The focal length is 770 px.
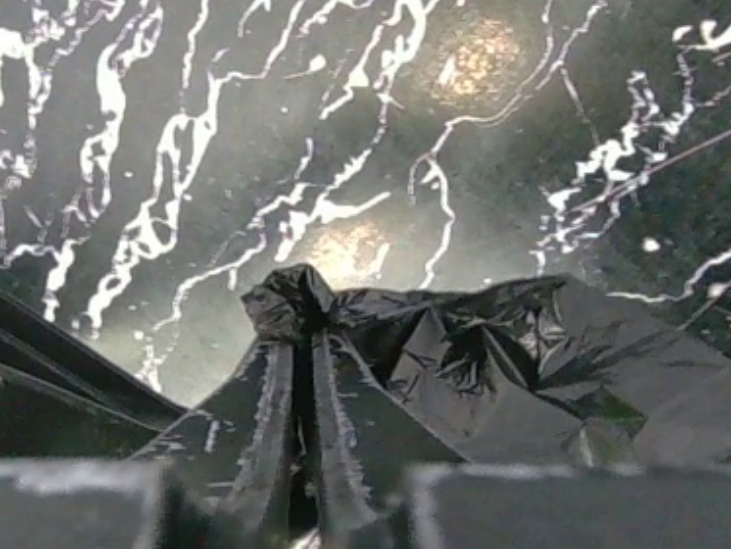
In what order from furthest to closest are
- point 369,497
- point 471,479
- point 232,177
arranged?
point 232,177 > point 369,497 > point 471,479

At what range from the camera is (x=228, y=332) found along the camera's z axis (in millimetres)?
380

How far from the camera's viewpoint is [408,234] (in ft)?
1.08

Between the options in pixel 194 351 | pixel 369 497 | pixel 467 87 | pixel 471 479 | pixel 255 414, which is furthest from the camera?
pixel 194 351

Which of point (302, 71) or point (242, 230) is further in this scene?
point (242, 230)

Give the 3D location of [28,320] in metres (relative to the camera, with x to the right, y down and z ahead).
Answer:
(-0.074, 0.010, 0.165)

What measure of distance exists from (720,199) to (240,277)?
0.689 feet

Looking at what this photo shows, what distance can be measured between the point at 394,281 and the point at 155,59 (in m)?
0.16

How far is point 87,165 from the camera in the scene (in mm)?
401

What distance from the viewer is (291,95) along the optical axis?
34.0 centimetres

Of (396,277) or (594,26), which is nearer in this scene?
(594,26)

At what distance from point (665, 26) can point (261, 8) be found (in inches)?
6.66

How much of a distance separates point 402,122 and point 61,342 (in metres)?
0.19

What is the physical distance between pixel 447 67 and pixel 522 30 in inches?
1.27

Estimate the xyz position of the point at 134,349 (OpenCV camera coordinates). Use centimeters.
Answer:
(-12.5, 4.1, 41.0)

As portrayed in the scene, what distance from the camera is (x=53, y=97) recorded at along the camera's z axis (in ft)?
1.32

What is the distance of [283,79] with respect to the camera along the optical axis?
341 millimetres

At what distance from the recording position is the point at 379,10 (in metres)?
0.32

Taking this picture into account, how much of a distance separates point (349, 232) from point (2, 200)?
0.744 feet

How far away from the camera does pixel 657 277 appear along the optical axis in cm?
29.0

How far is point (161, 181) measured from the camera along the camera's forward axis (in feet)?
1.25

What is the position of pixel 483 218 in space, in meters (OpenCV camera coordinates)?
(0.047, -0.023, 0.314)
